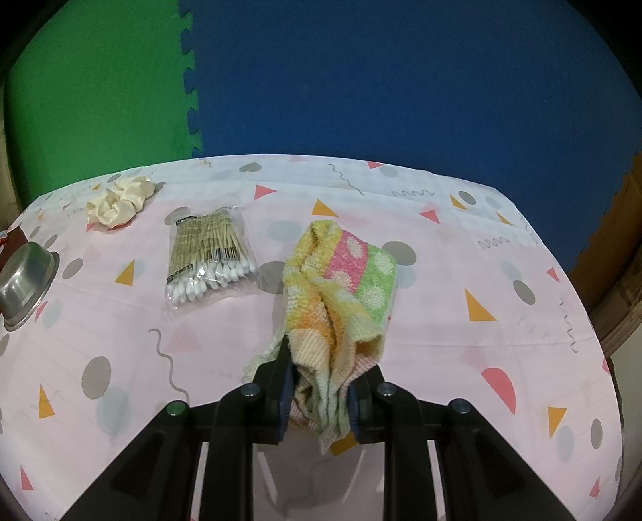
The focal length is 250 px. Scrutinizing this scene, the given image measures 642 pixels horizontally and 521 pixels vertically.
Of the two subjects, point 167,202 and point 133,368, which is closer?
point 133,368

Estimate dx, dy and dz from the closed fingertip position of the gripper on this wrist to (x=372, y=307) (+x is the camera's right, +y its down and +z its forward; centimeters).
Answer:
(3.0, -1.9, 0.9)

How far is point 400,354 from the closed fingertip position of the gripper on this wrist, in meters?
0.05

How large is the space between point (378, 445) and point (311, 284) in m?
0.09

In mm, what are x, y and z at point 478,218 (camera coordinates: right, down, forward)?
(209, -76, 264)

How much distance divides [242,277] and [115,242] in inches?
6.63

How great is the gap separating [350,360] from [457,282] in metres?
0.14

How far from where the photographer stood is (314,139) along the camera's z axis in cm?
32.5

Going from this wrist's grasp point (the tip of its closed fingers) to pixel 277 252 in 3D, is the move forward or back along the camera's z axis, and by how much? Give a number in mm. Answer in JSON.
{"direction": "forward", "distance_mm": 62}

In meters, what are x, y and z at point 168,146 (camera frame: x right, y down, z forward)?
(-0.259, -0.226, 0.328)

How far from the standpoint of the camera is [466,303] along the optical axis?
0.17m

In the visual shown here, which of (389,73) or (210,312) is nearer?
(210,312)

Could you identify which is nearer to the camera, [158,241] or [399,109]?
[158,241]

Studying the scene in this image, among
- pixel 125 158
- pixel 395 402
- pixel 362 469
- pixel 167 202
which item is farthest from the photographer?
pixel 125 158

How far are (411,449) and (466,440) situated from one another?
1.7cm

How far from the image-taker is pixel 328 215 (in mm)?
232

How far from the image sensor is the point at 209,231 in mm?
184

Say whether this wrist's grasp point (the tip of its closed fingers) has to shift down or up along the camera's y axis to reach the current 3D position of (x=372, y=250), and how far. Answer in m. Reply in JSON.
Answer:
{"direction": "up", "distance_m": 0.053}

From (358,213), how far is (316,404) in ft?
0.63

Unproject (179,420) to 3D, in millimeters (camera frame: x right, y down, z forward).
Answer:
(-42, 44, 58)

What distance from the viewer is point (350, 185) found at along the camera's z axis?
0.28 metres

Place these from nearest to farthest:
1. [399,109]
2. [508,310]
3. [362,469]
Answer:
[362,469] → [508,310] → [399,109]

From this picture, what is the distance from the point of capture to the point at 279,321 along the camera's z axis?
0.487ft

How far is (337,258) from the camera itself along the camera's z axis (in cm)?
14.0

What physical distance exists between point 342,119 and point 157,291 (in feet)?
1.04

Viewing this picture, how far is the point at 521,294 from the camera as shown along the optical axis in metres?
0.18

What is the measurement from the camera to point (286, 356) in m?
0.09
